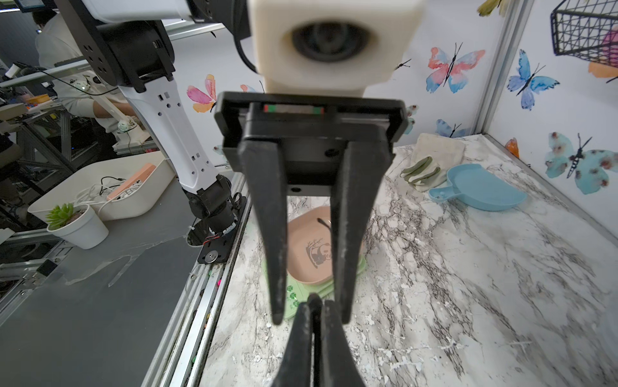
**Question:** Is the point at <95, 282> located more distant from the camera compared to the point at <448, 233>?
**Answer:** Yes

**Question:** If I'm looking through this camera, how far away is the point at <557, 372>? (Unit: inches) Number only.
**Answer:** 10.7

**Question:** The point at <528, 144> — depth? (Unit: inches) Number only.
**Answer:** 21.6

